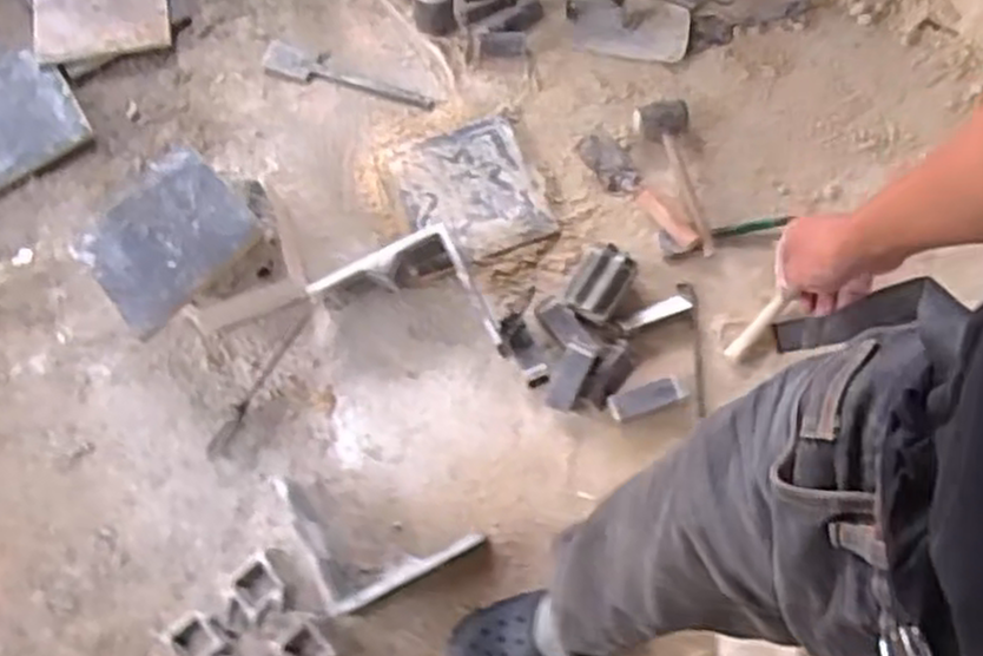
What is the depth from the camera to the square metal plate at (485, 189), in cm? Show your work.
Edge pixels: (408, 221), (538, 171)
Actual span parallel to the image plane ≈ 24.1 cm
Apparent span = √((538 − 408)² + (221 − 171)²) = 139 px
Focal length ≈ 900 px
Depth = focal length × actual span / apparent span = 900 × 24.1 / 139 = 156.0 cm
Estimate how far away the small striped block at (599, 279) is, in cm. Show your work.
Edge pixels: (618, 248), (579, 317)
Actual span parallel to the image plane ≈ 12.9 cm
Apparent span = √((618 − 579)² + (317 − 248)²) = 79 px
Depth = focal length × actual span / apparent span = 900 × 12.9 / 79 = 147.0 cm
